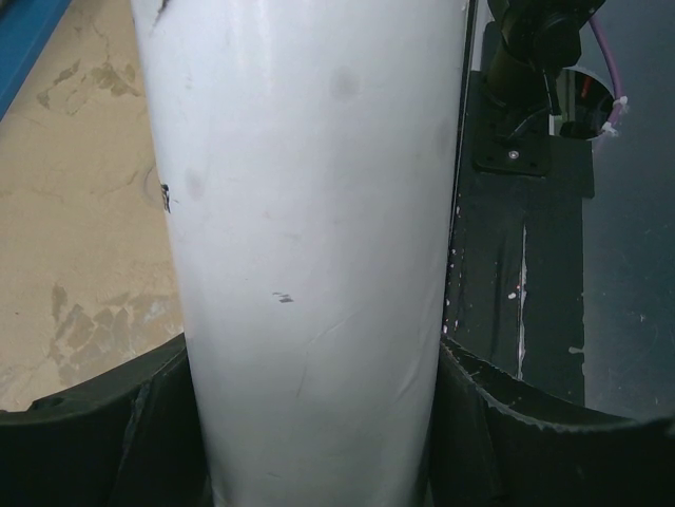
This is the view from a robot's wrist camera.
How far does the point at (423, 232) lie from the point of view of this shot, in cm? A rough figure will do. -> Maybe 8 centimeters.
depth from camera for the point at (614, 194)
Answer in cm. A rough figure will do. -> I'd estimate 38 centimeters.
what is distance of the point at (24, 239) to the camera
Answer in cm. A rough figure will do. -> I'd say 38 centimeters.
